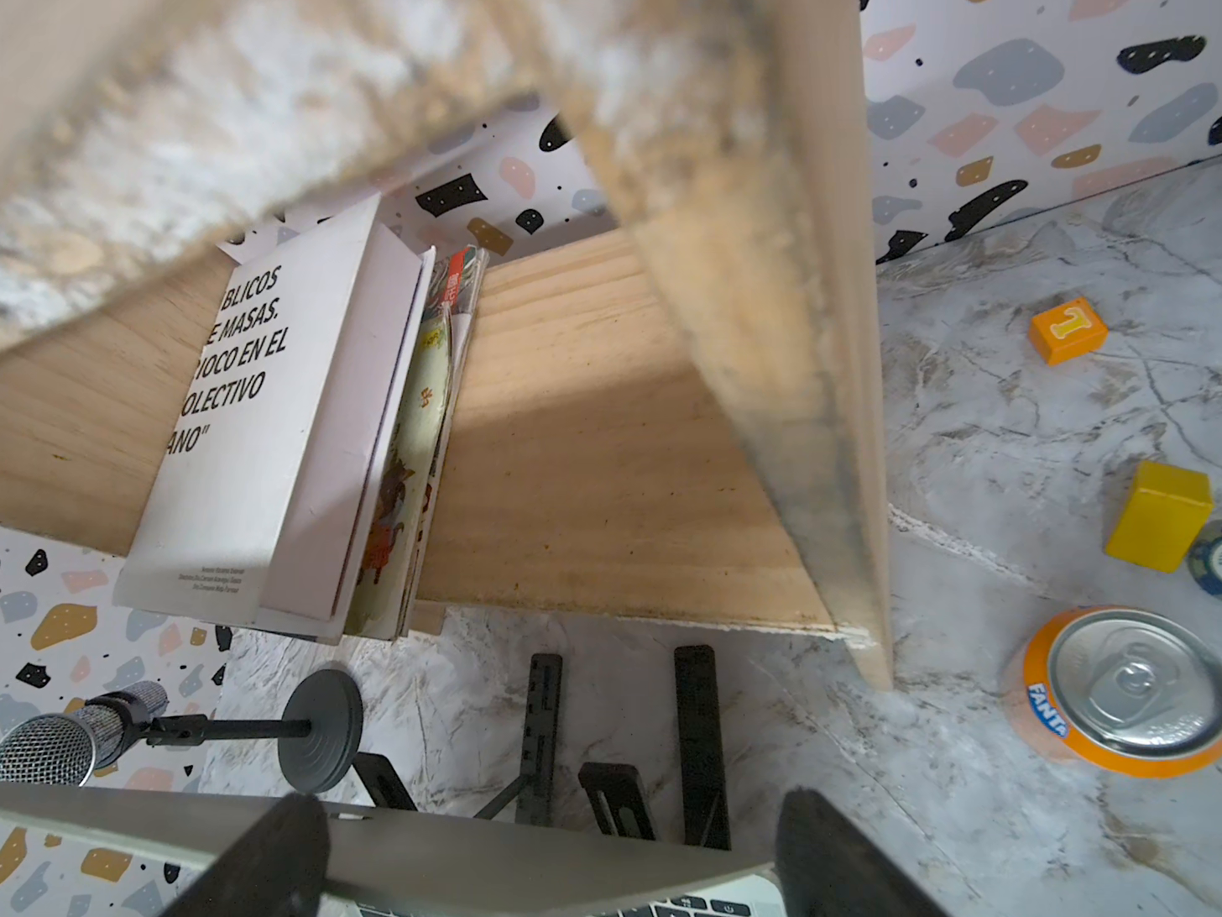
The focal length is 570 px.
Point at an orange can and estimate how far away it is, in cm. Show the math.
Location: (1118, 688)
Edge pixels: (1108, 768), (1138, 610)
Size in pixels = √((1138 - 1108)² + (768 - 610)²) = 161 px
Real size ≈ 6.2 cm
Depth = focal length × real size / size in pixels = 570 × 6.2 / 161 = 22.0 cm
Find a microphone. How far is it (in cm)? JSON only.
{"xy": [55, 747], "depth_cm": 34.6}
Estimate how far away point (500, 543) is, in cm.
28.6
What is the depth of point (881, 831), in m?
0.343
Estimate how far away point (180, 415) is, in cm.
36.0
